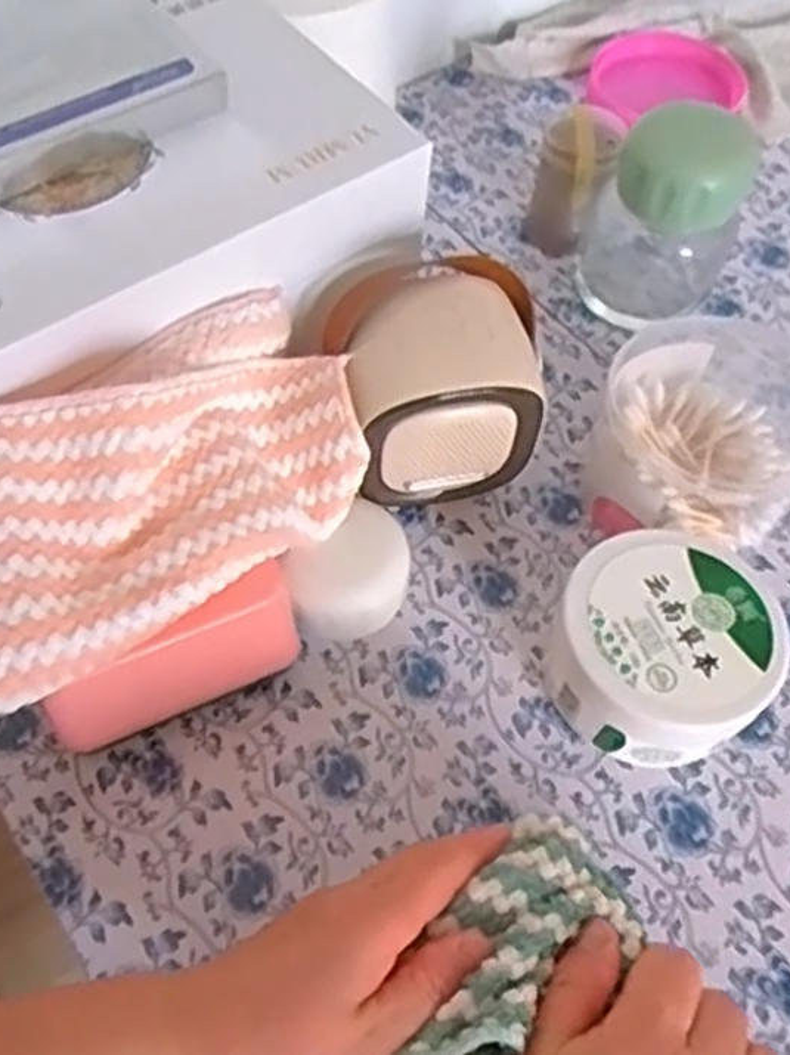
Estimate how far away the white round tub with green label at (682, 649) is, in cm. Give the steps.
Edge pixels: (547, 651), (789, 651)
Physical size ≈ 10.6 cm
Size in pixels = 789 - 547 = 242 px
Focal length ≈ 960 px
Depth = focal length · physical size / size in pixels = 960 · 10.6 / 242 = 42.0 cm
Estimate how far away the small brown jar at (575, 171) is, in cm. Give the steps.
Edge pixels: (598, 106), (542, 251)
Physical size ≈ 9.2 cm
Size in pixels = √((598 - 542)² + (251 - 106)²) = 155 px
Depth = focal length · physical size / size in pixels = 960 · 9.2 / 155 = 57.0 cm
